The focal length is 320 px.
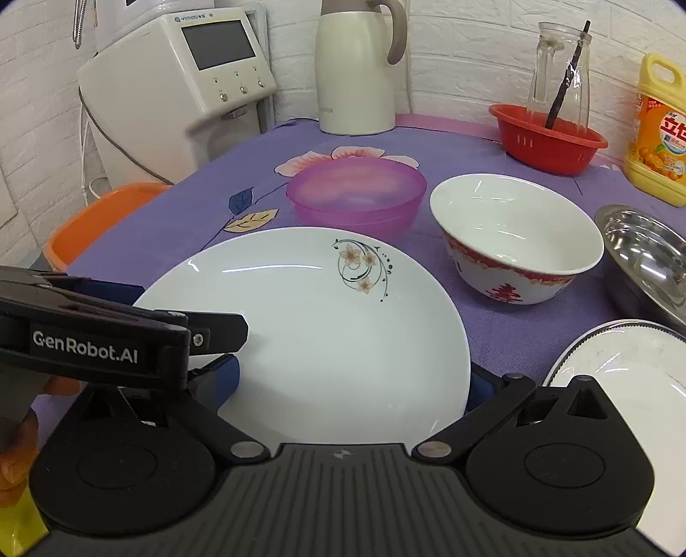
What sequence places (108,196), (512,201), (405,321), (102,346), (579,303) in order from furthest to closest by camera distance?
1. (108,196)
2. (512,201)
3. (579,303)
4. (405,321)
5. (102,346)

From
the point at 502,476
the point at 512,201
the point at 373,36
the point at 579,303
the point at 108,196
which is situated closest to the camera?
the point at 502,476

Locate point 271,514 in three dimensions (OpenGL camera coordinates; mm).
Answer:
(-11, -36, -38)

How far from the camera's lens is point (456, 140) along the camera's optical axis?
43.6 centimetres

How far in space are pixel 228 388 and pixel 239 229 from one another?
0.18 m

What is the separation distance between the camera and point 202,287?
6.43 inches

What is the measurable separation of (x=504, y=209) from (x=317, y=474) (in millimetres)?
216

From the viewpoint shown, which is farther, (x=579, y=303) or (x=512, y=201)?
(x=512, y=201)

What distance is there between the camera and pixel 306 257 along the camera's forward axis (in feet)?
0.57

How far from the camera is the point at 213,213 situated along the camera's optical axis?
293mm

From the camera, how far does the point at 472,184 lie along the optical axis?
205 millimetres

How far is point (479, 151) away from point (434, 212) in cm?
29.8

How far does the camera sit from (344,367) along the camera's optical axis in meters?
0.14

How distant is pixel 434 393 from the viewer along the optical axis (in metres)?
0.11

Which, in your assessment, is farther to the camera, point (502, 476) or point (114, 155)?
point (114, 155)

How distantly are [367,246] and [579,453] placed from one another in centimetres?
13.7

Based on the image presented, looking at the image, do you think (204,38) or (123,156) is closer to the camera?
(204,38)

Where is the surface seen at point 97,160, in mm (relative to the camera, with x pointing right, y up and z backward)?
(-684, 329, -647)

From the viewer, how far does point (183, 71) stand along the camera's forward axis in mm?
384

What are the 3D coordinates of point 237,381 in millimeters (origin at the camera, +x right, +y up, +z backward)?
(-44, -42, -123)

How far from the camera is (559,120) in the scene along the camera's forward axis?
1.063 feet

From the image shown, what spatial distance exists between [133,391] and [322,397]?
0.08 metres

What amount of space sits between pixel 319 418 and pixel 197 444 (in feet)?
0.26
